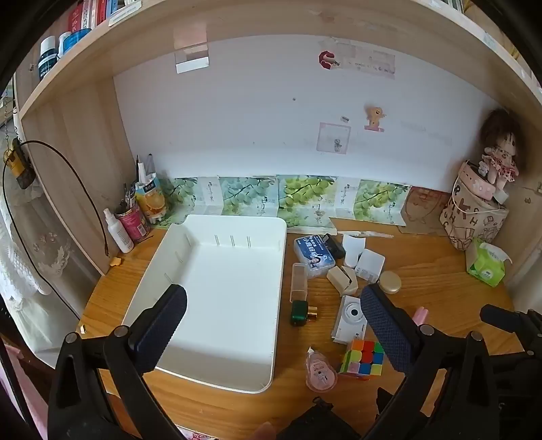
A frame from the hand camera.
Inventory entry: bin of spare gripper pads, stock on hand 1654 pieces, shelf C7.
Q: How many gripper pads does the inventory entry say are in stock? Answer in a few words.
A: 1654 pieces
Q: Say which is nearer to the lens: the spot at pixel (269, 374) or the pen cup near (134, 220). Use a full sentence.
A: Between the spot at pixel (269, 374) and the pen cup near (134, 220), the one more in the foreground is the spot at pixel (269, 374).
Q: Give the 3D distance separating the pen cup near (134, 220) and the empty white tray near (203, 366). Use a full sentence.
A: As the crow flies, the pen cup near (134, 220) to the empty white tray near (203, 366) is 38.6 cm.
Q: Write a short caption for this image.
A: Robot grippers over a cluttered wooden desk
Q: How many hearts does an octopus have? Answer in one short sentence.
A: An octopus has three hearts.
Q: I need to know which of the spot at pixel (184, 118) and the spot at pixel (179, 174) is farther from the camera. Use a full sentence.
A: Measured from the camera, the farther of the spot at pixel (184, 118) and the spot at pixel (179, 174) is the spot at pixel (179, 174).
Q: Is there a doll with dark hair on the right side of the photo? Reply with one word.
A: Yes
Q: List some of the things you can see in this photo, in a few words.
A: White tray, colourful puzzle cube, doll, patterned bag, white bottle, black gripper fingers
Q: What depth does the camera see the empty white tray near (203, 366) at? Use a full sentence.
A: In this image, the depth of the empty white tray near (203, 366) is roughly 27.1 cm.
